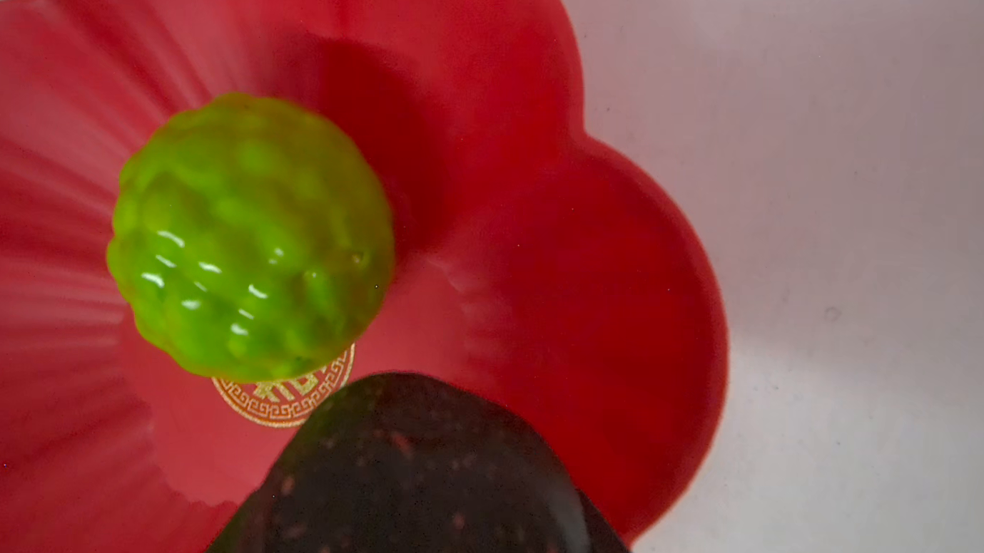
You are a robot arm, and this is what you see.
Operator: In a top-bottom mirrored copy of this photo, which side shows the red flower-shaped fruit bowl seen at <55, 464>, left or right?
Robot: left
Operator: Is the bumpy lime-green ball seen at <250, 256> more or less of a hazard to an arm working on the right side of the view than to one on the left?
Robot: less
